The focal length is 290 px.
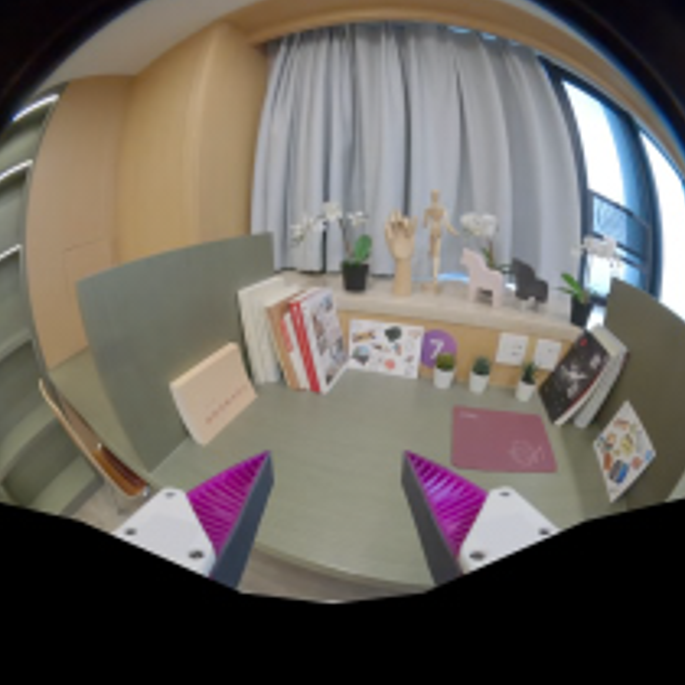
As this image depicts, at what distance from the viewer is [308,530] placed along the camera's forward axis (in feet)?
1.266

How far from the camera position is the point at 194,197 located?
0.812 meters

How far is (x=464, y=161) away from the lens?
90.7 centimetres

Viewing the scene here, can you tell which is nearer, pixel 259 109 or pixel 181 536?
pixel 181 536

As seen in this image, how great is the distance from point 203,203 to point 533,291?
1142mm

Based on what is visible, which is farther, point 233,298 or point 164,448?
point 233,298

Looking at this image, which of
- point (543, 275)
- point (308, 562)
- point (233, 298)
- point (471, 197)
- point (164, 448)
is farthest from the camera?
point (471, 197)

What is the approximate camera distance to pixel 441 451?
1.782 feet

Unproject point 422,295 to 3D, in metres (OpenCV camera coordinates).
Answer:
(0.242, -0.143, 0.835)

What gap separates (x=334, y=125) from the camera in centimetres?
87.3

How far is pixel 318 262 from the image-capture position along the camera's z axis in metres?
1.069

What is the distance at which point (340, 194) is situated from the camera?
3.245 feet

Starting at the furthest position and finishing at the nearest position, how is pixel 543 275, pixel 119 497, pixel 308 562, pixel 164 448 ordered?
pixel 119 497
pixel 543 275
pixel 164 448
pixel 308 562

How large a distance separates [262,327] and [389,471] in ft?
1.531

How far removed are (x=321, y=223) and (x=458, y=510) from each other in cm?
81.3

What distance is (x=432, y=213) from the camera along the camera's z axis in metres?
0.795

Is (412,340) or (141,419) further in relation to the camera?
(412,340)

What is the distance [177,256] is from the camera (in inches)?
18.68

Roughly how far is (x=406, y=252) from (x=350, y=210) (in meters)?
0.469

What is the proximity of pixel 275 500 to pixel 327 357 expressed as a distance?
40.3cm

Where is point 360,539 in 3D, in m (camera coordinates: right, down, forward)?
(0.031, 0.309, 0.369)

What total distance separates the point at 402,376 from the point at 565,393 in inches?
19.32

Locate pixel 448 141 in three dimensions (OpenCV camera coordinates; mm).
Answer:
(430, -798, 865)
